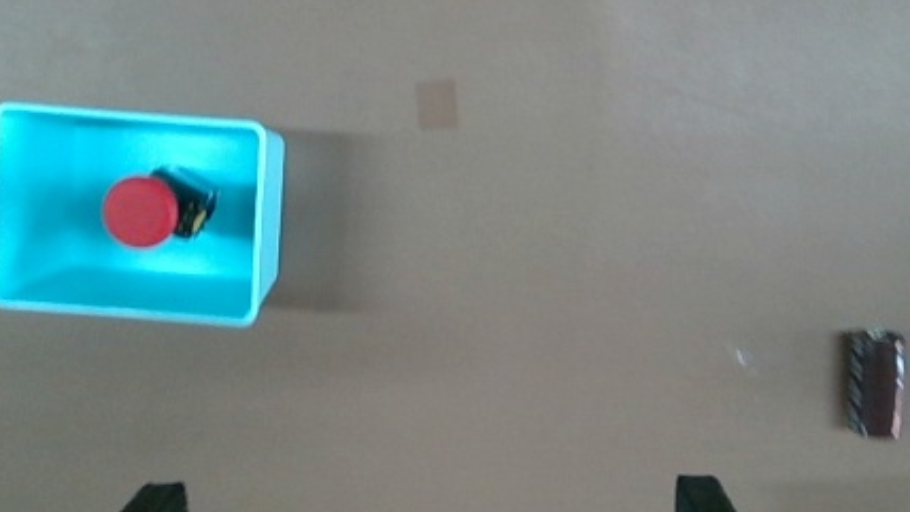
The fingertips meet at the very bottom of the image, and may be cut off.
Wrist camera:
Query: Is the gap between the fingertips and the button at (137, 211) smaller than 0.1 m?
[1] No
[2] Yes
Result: 1
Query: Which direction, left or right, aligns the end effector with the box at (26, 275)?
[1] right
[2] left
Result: 2
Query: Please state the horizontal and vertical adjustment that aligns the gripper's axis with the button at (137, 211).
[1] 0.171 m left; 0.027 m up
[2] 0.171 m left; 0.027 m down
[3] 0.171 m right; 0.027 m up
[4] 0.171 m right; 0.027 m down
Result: 1
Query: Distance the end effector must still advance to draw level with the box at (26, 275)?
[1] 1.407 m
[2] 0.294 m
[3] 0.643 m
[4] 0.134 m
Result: 2
